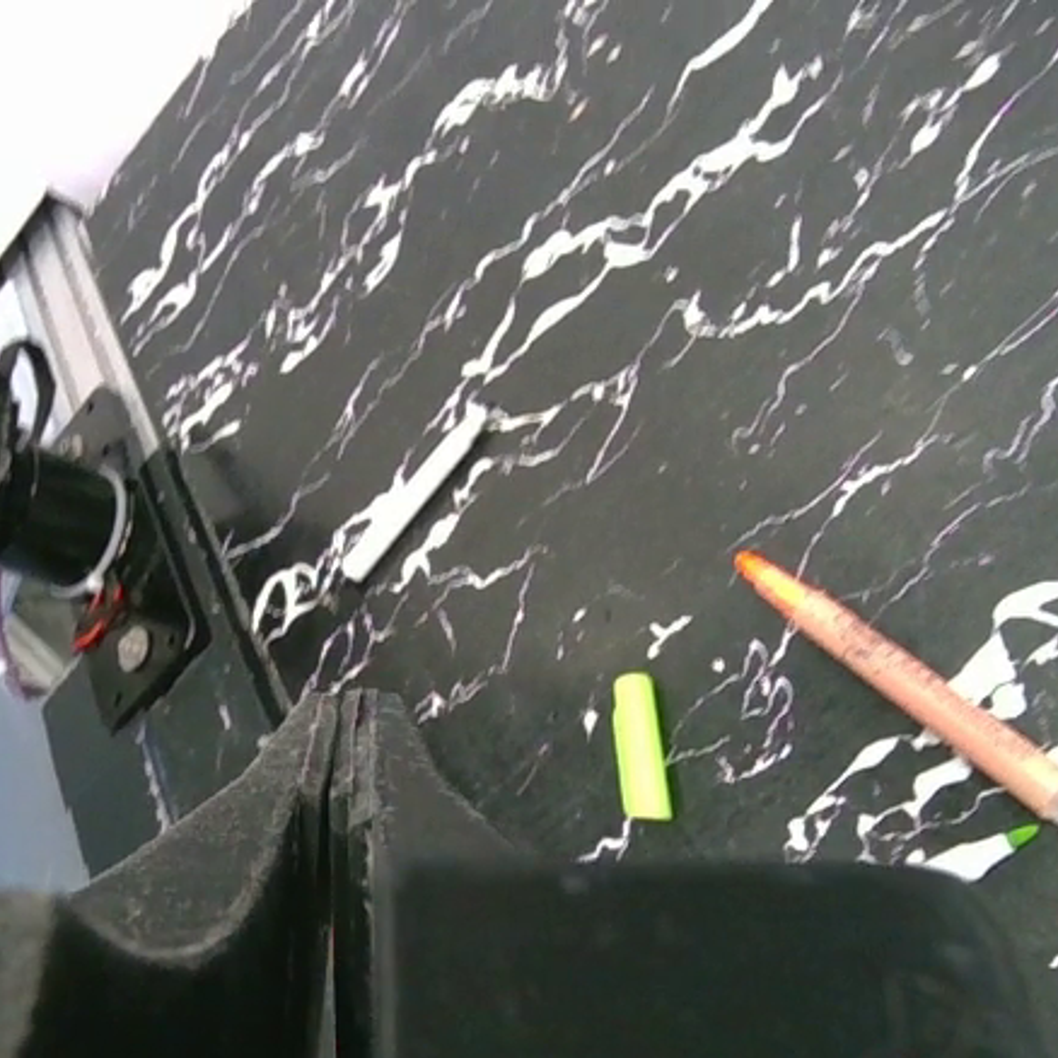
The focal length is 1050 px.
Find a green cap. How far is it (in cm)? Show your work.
Location: (636, 745)
Edges: (630, 675), (648, 816)
Size in the image = sqrt((648 - 630)^2 + (816 - 675)^2) = 142 px
Physical size ≈ 4.0 cm
Distance = focal length * physical size / size in the image = 1050 * 4.0 / 142 = 29.6 cm
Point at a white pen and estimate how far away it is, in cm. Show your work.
Location: (414, 491)
Edges: (344, 571), (481, 406)
Size in the image = sqrt((481 - 344)^2 + (571 - 406)^2) = 214 px
Physical size ≈ 8.0 cm
Distance = focal length * physical size / size in the image = 1050 * 8.0 / 214 = 39.3 cm
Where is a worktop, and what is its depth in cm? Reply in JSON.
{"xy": [873, 291], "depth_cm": 29.8}
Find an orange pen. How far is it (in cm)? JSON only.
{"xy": [914, 689], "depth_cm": 25.2}
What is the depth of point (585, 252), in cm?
37.5
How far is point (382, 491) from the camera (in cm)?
40.6
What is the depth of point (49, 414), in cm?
60.7
